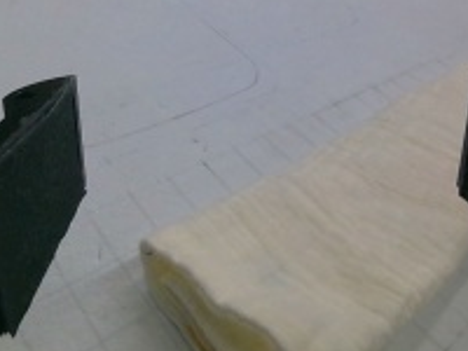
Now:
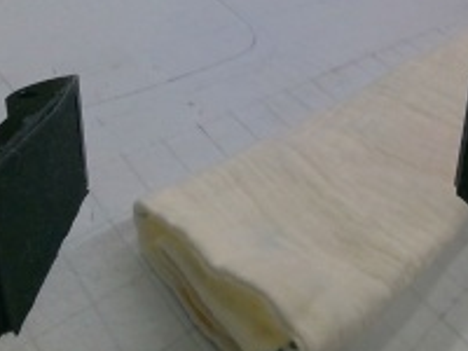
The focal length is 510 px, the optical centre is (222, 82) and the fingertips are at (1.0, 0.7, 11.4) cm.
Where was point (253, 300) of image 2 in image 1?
[256, 337]
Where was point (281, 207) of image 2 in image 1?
[284, 243]
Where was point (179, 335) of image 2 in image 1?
out of view
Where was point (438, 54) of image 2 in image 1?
[438, 86]
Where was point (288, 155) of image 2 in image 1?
[291, 191]
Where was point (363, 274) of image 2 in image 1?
[364, 310]
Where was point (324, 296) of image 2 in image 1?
[325, 332]
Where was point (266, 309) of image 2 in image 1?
[269, 346]
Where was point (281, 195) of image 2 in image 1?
[284, 231]
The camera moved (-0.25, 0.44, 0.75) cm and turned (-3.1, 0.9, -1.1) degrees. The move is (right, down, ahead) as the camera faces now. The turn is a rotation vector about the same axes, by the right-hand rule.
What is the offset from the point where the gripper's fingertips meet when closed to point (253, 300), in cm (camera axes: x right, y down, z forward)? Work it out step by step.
Match in image 1: (256, 337)
Lens distortion: small
Without the rotation = (256, 337) rotated by (3.1, -0.9, 1.1) degrees = (243, 304)
Parallax in x = 243 - 253 = -10 px
Pixels from centre = 243 - 222 = 21 px
Depth = (focal length * move right - pixels from centre * move ahead) / parallax = (510 * (-0.25) - 21 * 0.75) / (-10) = (-127.5 - 15.75) / (-10) = -143.25 / (-10) = 14.3 cm
Right of the camera = (x - centre x) * depth / focal length = (253 - 222) * 14.3 / 510 = 0.9 cm
Down from the camera = (y - centre y) * depth / focal length = (300 - 82) * 14.3 / 510 = 6.1 cm
Offset = (right, down, depth) - fingertips = (0.9, 6.1, 14.3) - (1.0, 0.7, 11.4) = (-0.1, 5.4, 2.9) cm
Between the fingers? no
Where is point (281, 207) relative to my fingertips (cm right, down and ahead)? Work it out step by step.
Match in image 1: (284, 243)
Lens distortion: small
Without the rotation = (284, 243) rotated by (3.1, -0.9, 1.1) degrees = (272, 214)
Parallax in x = 272 - 281 = -9 px, too small to triangulate
Depth ≈ 17.7 cm
Right of the camera = (x - centre x) * depth / focal length = (281 - 222) * 17.7 / 510 = 2.0 cm
Down from the camera = (y - centre y) * depth / focal length = (207 - 82) * 17.7 / 510 = 4.3 cm
Offset = (right, down, depth) - fingertips = (2.0, 4.3, 17.7) - (1.0, 0.7, 11.4) = (1.0, 3.6, 6.3) cm
Between the fingers? no
